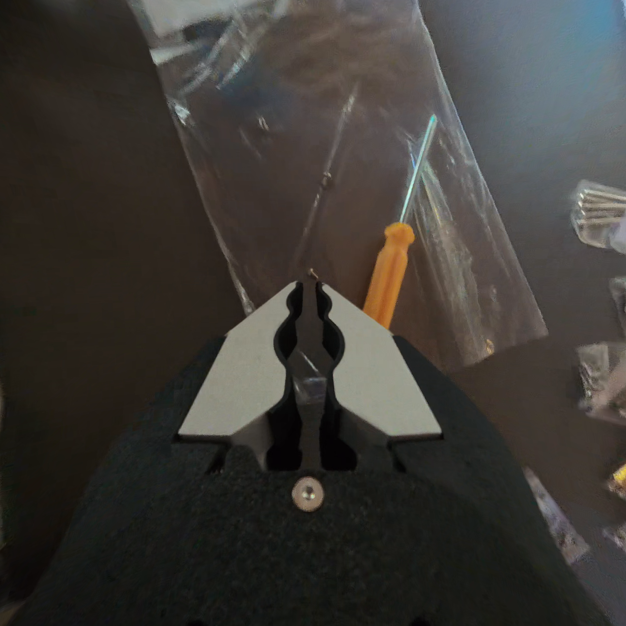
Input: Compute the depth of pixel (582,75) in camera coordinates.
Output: 174 mm
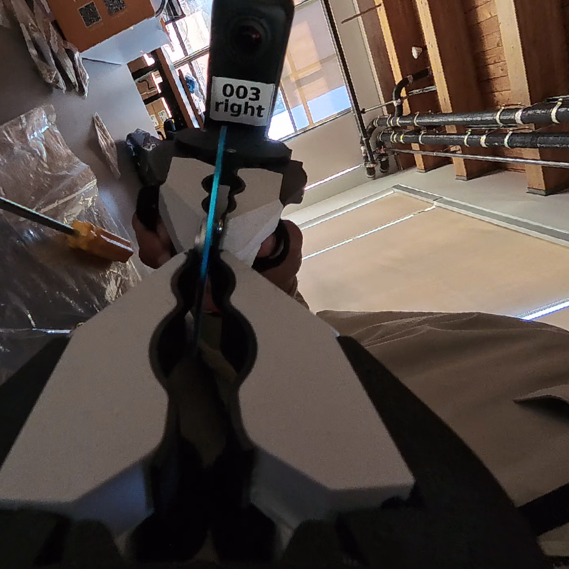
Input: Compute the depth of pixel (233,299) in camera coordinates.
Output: 107 mm
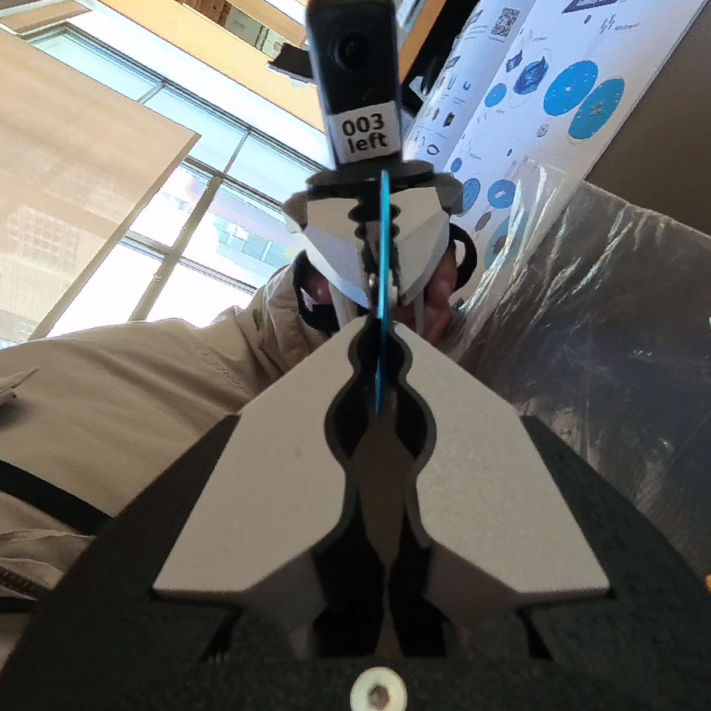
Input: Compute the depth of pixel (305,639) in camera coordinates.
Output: 236 mm
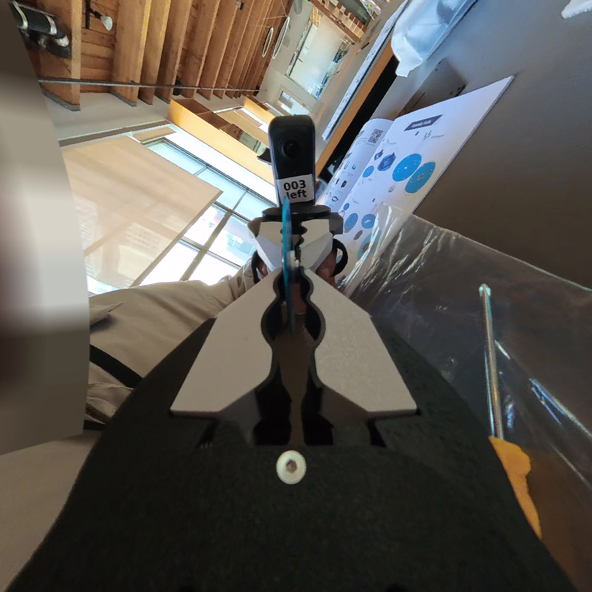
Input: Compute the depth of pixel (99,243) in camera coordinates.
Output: 2027 mm
